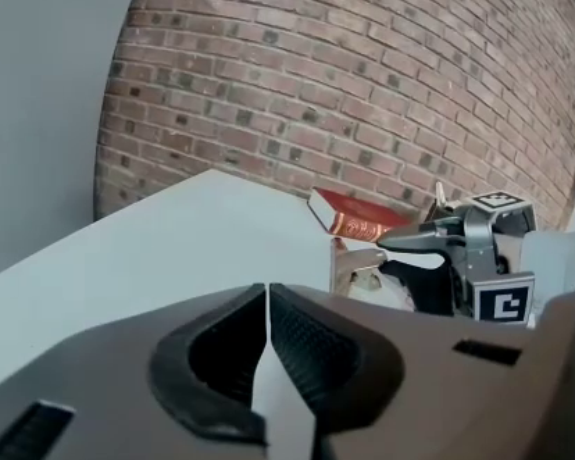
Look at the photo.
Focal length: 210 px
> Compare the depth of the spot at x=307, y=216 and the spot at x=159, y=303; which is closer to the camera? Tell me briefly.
That's the spot at x=159, y=303.
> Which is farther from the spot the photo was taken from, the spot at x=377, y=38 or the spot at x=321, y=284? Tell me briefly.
The spot at x=377, y=38 is further.
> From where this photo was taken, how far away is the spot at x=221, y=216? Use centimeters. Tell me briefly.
Around 33.2 cm.
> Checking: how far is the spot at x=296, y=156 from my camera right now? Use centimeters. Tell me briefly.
Estimated at 55.1 cm.
